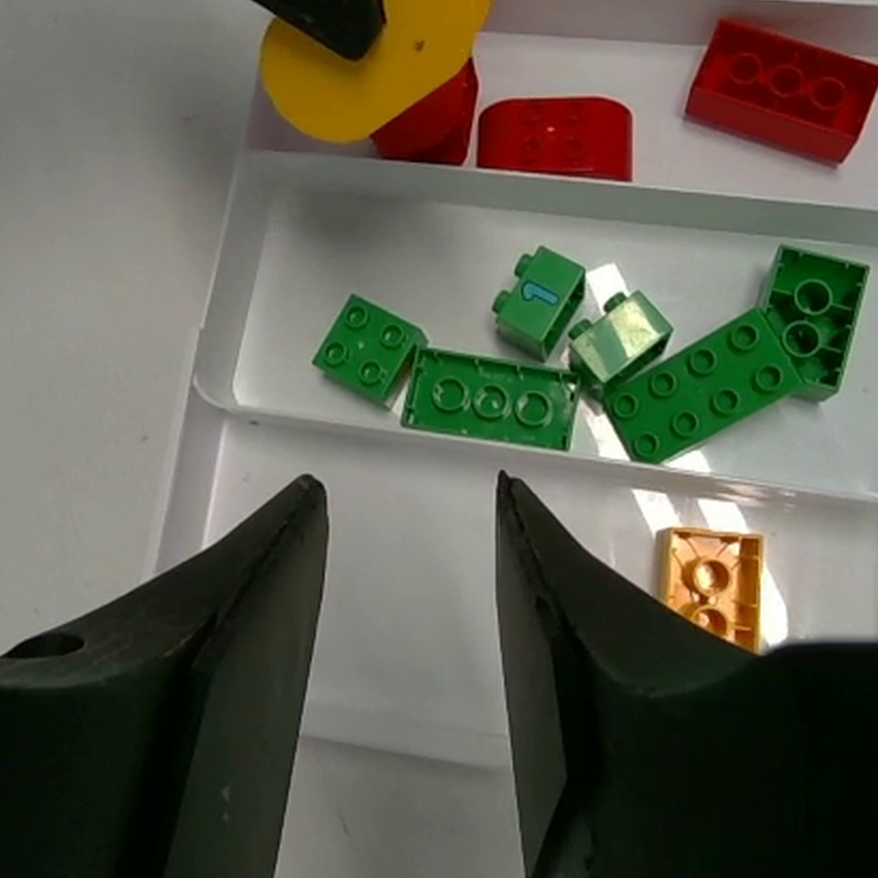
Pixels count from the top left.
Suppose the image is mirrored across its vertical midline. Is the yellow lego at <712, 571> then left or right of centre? left
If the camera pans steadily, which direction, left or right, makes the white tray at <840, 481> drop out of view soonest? left
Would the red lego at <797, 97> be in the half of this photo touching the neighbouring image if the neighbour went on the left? no
